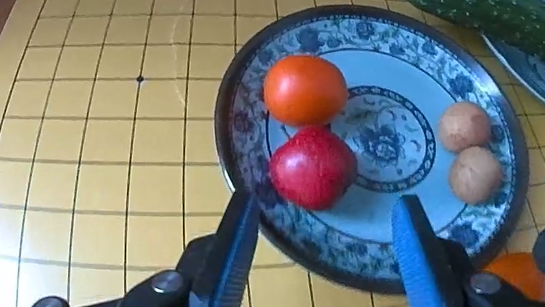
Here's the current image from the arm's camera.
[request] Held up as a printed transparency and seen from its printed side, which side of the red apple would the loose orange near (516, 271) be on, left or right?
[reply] right
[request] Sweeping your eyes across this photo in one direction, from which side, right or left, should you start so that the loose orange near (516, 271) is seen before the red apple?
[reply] right
